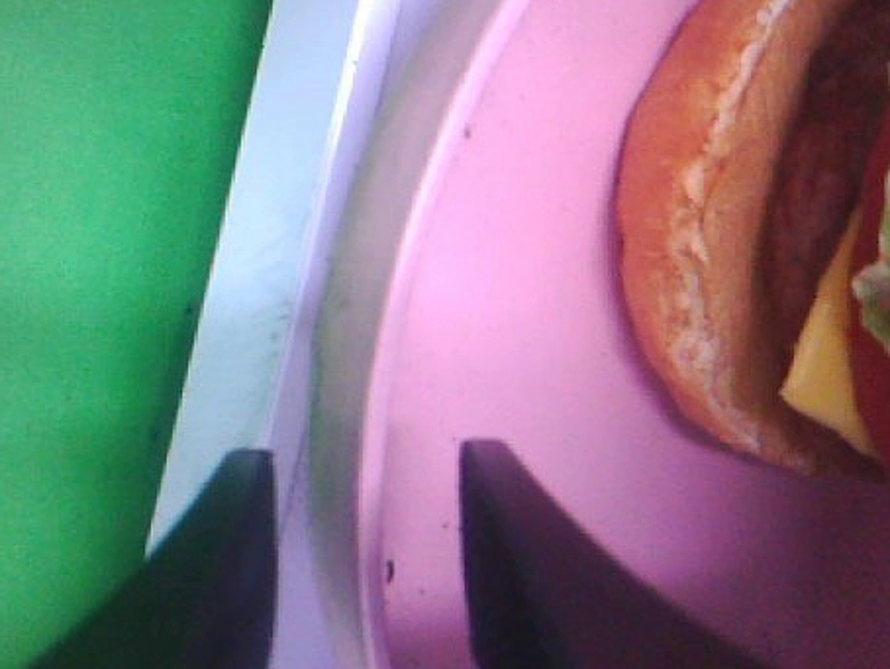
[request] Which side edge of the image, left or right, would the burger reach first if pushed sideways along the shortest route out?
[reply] right
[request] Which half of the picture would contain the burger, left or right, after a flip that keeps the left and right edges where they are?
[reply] right
